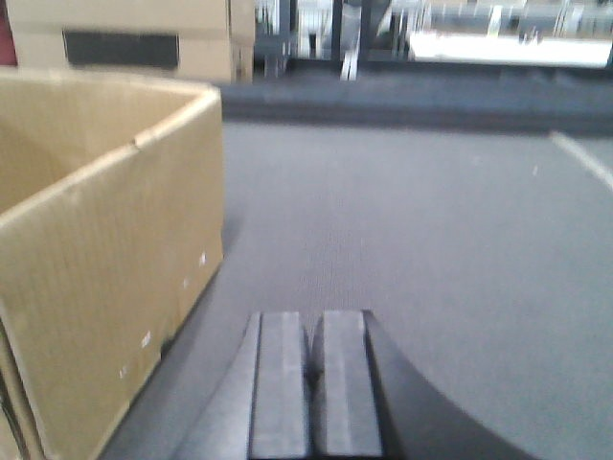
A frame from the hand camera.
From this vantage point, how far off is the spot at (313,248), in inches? 22.3 in
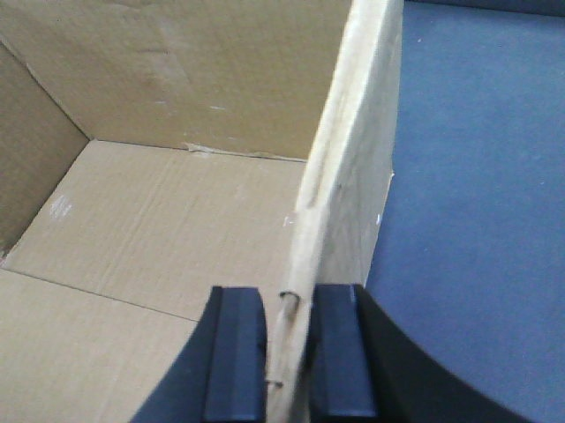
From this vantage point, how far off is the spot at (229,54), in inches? 11.1 in
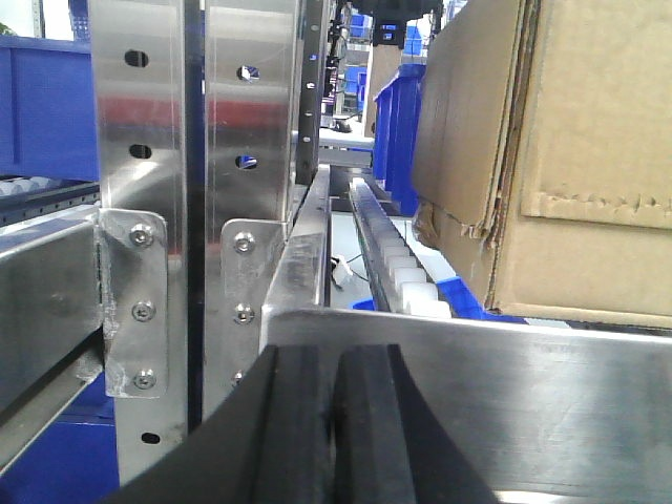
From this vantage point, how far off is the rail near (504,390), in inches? 6.9 in
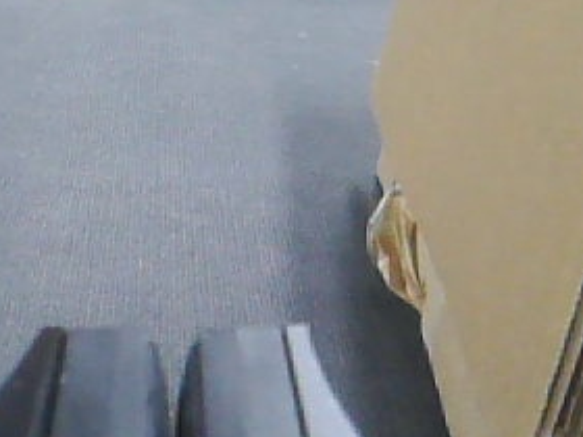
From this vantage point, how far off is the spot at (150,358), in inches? 3.9 in
